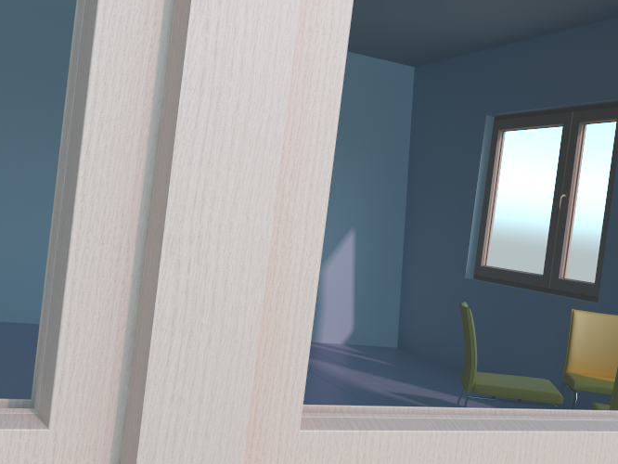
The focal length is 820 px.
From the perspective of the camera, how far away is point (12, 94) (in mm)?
6070

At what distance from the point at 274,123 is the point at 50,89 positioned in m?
6.01

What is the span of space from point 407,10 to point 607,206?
189cm

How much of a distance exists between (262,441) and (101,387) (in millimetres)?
118

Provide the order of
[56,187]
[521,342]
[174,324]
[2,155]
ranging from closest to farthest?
[174,324] < [56,187] < [521,342] < [2,155]

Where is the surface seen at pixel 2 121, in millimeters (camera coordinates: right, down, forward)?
(-2167, -783, 6028)

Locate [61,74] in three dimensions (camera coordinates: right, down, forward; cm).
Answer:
(-181, -115, 621)

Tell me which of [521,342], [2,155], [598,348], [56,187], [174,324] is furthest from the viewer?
[2,155]

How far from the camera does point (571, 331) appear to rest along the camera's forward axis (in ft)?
14.0

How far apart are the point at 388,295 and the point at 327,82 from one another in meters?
6.63

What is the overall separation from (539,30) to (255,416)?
5.52m

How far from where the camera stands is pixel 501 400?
3508 millimetres

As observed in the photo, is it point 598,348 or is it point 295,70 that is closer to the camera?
point 295,70

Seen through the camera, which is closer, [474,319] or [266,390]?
[266,390]

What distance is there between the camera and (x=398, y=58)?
7.15 m

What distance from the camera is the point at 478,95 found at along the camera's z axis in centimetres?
642

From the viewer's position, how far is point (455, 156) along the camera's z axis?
663 centimetres

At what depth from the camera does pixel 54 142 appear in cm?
615

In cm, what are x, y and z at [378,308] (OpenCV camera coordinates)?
(60, 66, 710)

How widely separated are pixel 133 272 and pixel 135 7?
165 mm

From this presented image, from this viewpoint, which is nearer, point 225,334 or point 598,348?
point 225,334

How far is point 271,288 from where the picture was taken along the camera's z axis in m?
0.57

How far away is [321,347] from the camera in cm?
662
